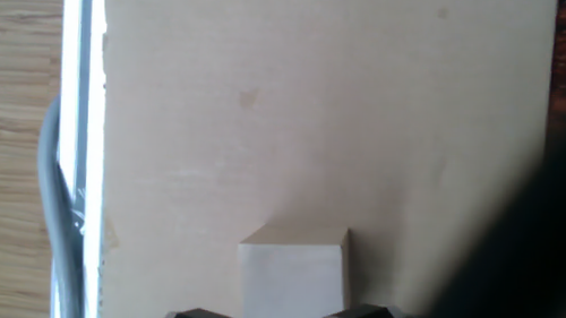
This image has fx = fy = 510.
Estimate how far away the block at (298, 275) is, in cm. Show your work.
Real size ≈ 5.8 cm
Endpoints: (241, 277), (347, 275)
Size in pixels = √((347 − 241)² + (277 − 275)²) = 106 px
Depth = focal length × real size ÷ size in pixels = 510 × 5.8 ÷ 106 = 27.9 cm
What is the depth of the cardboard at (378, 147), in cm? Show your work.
Real size ≈ 28.9 cm
Endpoints: (105, 147), (541, 147)
Size in pixels = 541 − 105 = 436 px
Depth = focal length × real size ÷ size in pixels = 510 × 28.9 ÷ 436 = 33.8 cm
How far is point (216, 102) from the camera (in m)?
0.346
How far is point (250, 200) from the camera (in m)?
0.345
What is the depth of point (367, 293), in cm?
33.5
